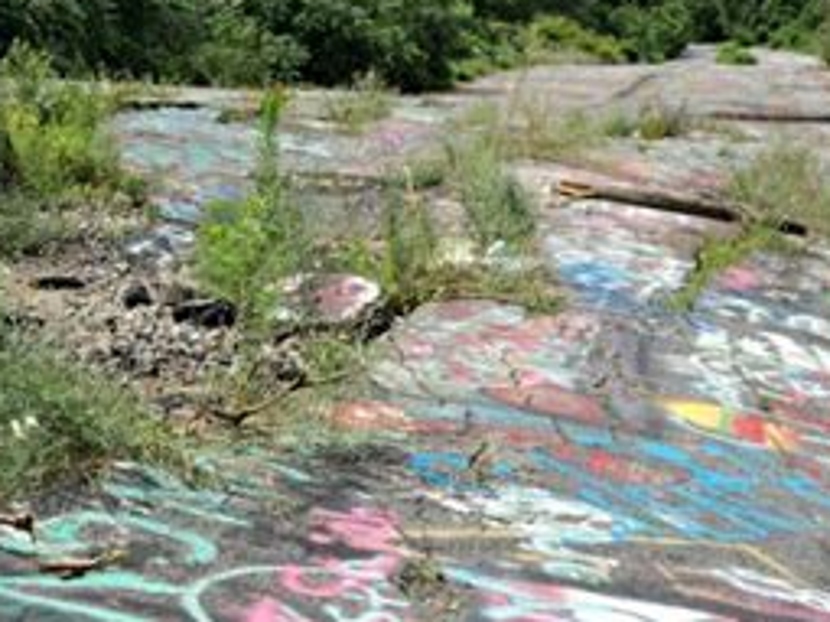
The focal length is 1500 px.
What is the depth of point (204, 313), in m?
5.11
